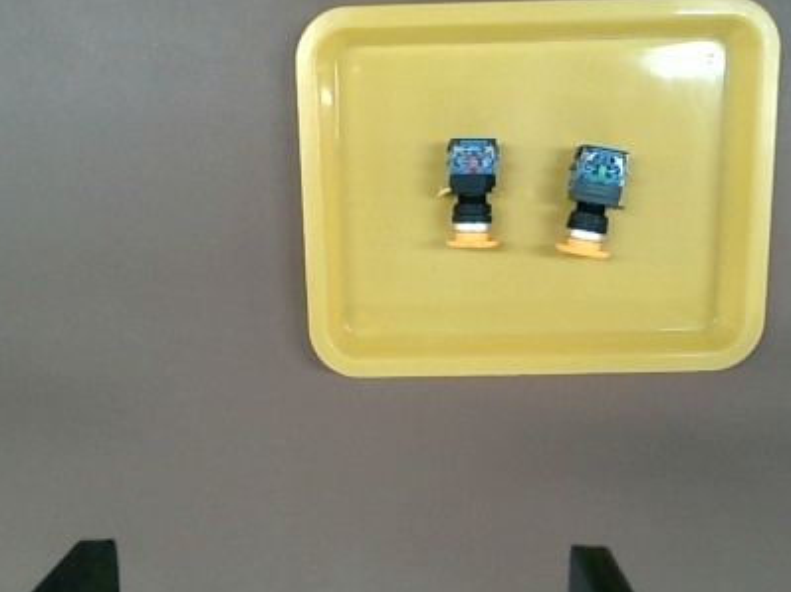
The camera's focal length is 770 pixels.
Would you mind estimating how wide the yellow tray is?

33.1 centimeters

